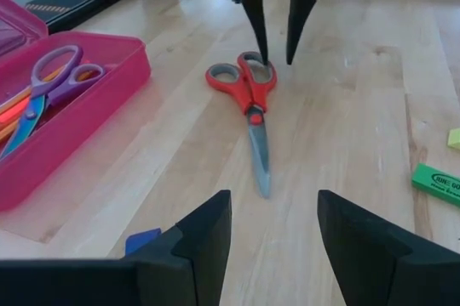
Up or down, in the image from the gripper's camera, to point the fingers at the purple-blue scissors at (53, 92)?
up
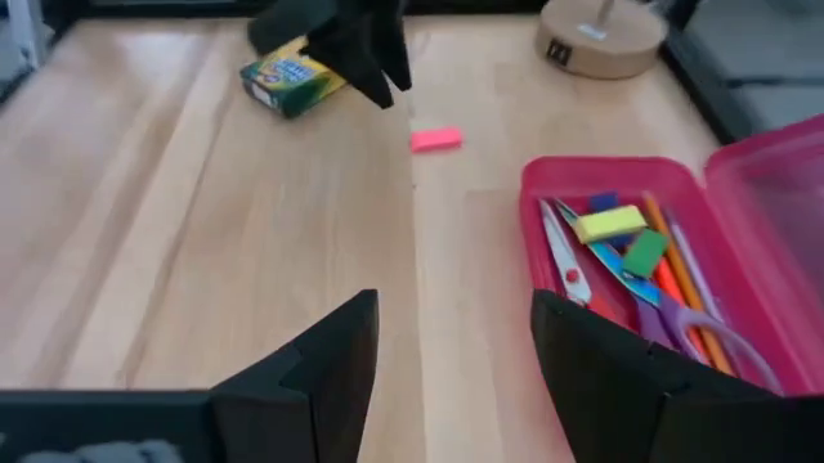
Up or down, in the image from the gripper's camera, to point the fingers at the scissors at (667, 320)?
down
